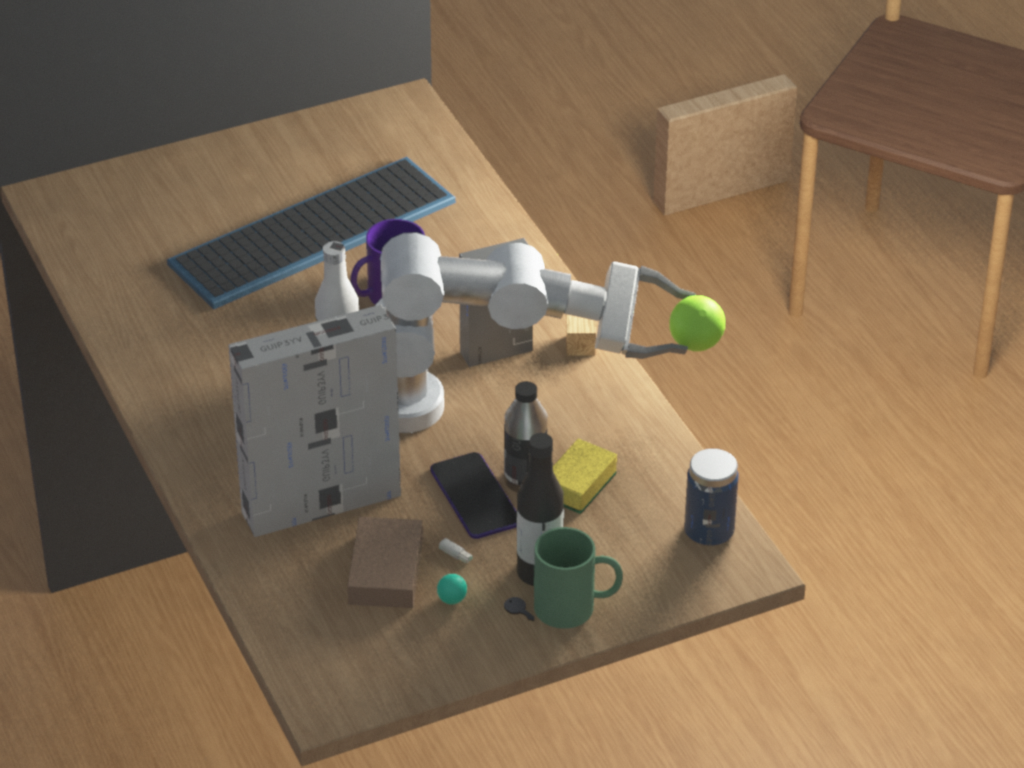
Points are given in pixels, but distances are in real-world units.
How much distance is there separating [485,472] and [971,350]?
1823 millimetres

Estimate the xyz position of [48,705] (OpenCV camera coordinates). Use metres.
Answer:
(-0.771, 0.535, 4.824)

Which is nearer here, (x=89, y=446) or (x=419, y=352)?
(x=419, y=352)

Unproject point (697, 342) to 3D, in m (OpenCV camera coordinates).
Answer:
(0.254, -0.057, 3.963)

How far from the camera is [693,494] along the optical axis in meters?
3.807

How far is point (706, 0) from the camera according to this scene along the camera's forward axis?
6427mm

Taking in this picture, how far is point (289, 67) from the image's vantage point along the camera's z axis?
4546 millimetres

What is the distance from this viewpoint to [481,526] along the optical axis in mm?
3874

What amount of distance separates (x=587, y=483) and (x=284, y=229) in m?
0.729

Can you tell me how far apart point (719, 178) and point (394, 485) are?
6.822 feet

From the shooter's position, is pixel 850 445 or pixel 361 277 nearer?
pixel 361 277

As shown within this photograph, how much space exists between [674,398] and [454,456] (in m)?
1.476

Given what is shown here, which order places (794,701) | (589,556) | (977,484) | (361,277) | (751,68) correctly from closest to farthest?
(589,556) → (361,277) → (794,701) → (977,484) → (751,68)

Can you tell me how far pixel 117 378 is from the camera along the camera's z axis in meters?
4.113

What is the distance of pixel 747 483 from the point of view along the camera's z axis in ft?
17.191

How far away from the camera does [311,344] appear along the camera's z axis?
3711mm

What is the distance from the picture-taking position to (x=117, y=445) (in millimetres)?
4877
